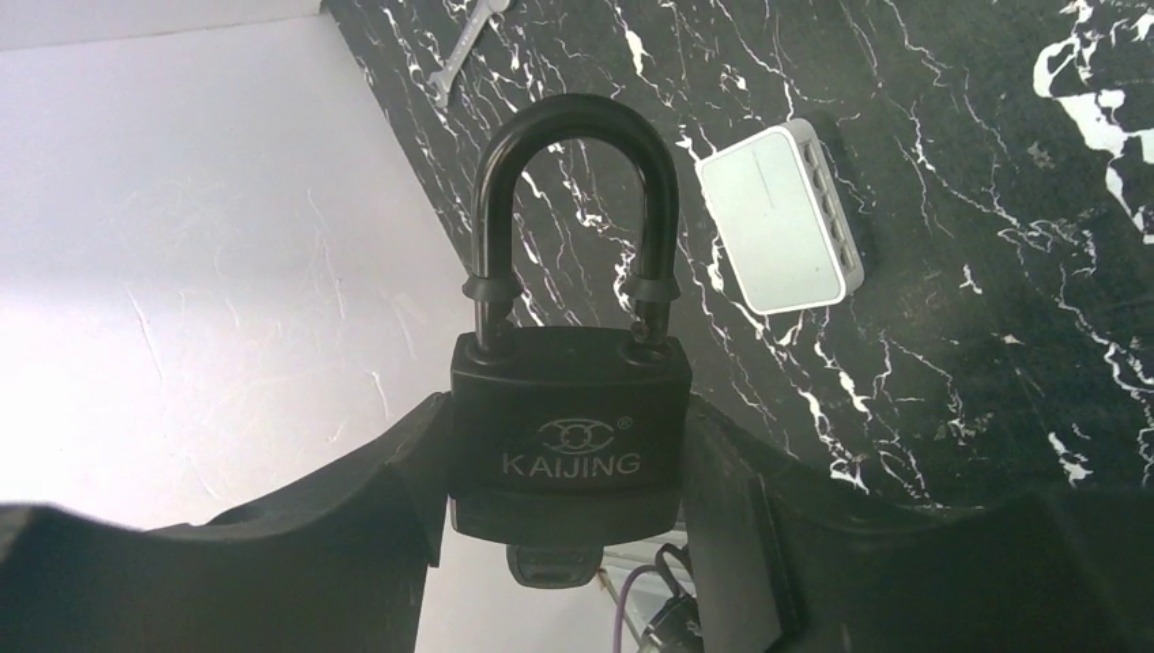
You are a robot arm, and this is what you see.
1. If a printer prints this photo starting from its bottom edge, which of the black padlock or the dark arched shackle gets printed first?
the black padlock
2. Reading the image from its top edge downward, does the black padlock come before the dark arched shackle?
no
